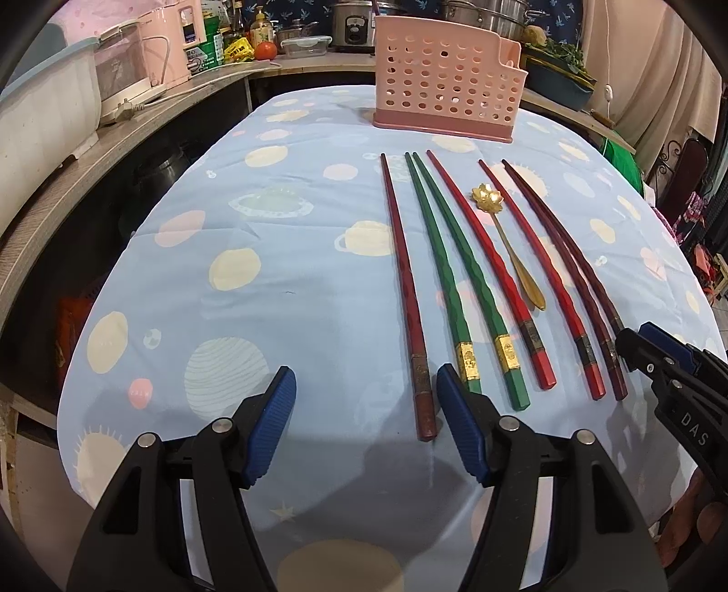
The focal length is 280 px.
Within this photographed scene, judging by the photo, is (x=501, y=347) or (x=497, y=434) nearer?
(x=497, y=434)

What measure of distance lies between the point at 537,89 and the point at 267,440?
970 mm

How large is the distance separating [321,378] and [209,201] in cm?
18.5

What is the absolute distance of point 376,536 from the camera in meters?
0.08

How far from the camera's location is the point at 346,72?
0.48 meters

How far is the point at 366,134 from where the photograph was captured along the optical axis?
27.7cm

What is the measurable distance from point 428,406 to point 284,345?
0.07 meters

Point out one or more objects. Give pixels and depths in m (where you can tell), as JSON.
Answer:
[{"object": "pink appliance", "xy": [174, 38]}, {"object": "pink perforated utensil basket", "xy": [443, 77], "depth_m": 0.234}, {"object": "counter", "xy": [167, 108], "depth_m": 0.240}, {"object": "gold spoon", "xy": [487, 199], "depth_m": 0.197}, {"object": "blue spotted tablecloth", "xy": [282, 254], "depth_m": 0.167}]

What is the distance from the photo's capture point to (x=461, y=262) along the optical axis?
16.6 centimetres

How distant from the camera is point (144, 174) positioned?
0.38 m

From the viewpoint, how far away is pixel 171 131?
39.3cm

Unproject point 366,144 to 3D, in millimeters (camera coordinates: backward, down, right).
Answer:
(-261, -157, 2)

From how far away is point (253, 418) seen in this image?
7.9 centimetres

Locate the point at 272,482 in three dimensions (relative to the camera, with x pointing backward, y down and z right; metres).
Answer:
(-0.094, 0.079, -0.039)

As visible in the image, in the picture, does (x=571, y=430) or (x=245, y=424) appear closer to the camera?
(x=245, y=424)

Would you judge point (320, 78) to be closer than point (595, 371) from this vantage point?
No

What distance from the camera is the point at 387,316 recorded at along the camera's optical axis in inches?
5.63

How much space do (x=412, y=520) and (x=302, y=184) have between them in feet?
0.77
